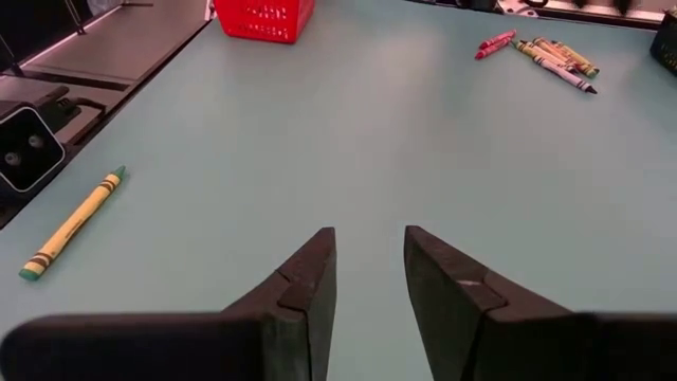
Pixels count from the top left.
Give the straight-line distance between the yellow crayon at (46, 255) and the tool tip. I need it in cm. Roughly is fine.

around 19 cm

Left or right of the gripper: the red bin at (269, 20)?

left

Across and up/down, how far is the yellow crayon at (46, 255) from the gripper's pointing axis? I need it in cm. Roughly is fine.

17 cm to the left, 5 cm down

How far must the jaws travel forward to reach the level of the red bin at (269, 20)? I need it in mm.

around 342 mm

